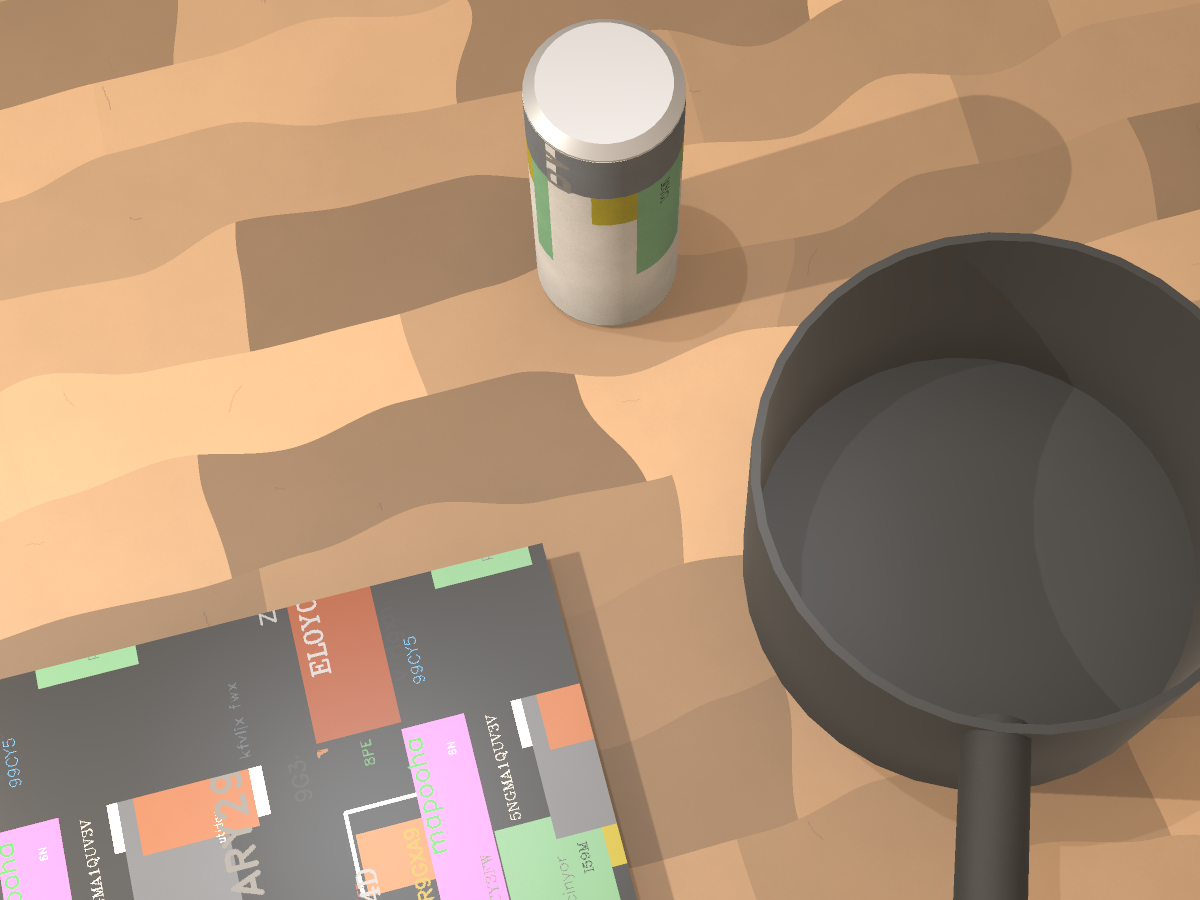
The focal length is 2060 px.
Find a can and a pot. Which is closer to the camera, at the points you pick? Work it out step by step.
Can: at (605, 168), depth ≈ 65.8 cm
Pot: at (982, 521), depth ≈ 74.2 cm
Depths: 65.8 < 74.2
Closer to the camera: can
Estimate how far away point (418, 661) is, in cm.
71.5
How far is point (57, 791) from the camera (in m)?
0.700
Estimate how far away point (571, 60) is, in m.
0.663
